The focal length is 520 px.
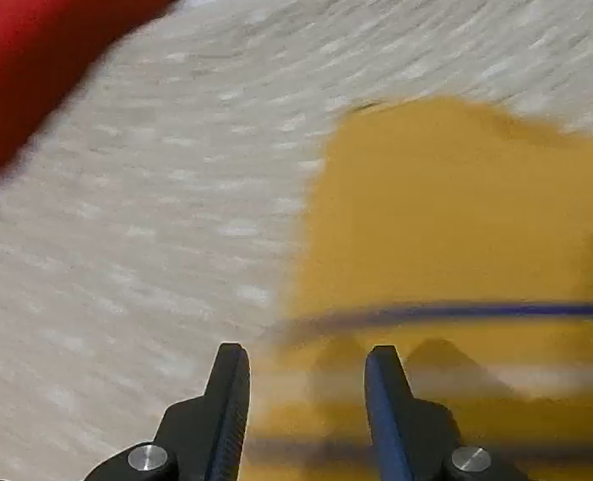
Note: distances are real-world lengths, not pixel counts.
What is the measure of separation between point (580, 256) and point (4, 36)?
0.66 m

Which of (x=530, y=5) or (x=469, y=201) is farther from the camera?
(x=530, y=5)

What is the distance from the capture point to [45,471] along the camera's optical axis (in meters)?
0.28

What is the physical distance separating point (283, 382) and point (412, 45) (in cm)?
29.6

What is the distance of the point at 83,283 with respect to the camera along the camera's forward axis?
37.5cm

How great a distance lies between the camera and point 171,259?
345 mm

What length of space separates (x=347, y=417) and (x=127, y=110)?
0.46 meters

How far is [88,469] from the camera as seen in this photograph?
0.26 meters

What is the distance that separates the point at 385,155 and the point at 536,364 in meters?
0.11

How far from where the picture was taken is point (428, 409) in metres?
0.10

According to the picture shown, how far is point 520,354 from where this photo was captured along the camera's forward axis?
0.459 feet

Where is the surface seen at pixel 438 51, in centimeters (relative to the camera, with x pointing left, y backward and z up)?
(-10.4, -35.4, 13.8)

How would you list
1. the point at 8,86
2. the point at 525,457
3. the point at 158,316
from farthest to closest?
the point at 8,86
the point at 158,316
the point at 525,457

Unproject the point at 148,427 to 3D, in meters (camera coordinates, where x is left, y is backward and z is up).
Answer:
(0.081, -0.265, -0.103)

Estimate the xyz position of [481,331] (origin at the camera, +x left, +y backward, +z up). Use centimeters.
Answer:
(-5.6, -14.9, -2.8)

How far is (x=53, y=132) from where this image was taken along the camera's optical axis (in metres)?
0.58

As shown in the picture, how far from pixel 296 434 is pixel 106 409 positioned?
0.18 m

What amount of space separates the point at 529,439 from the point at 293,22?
0.44 metres

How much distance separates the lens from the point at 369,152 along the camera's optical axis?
22.7cm

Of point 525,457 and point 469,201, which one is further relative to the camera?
point 469,201

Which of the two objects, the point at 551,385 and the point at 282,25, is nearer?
the point at 551,385

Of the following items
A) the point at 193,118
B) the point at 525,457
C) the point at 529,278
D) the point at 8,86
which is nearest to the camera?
the point at 525,457

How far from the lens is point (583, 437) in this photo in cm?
12.0
